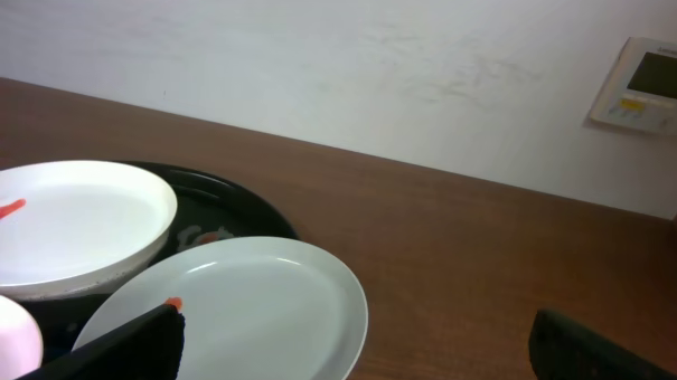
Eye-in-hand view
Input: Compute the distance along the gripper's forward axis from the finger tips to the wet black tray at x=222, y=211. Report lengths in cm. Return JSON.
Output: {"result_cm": 28.0}
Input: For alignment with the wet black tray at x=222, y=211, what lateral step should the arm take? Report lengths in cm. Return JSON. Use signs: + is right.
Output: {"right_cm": -14.7}
